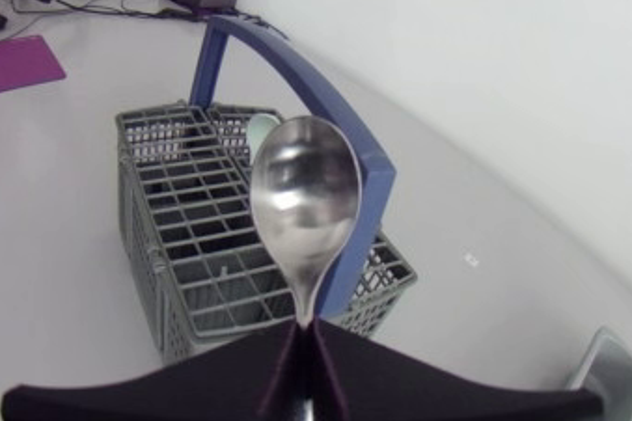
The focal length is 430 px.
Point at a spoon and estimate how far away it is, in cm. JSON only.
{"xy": [308, 166], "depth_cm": 9.7}
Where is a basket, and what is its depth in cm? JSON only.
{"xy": [211, 287], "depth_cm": 21.4}
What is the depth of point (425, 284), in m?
0.442
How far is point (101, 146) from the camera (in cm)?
46.7
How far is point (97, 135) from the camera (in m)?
0.481
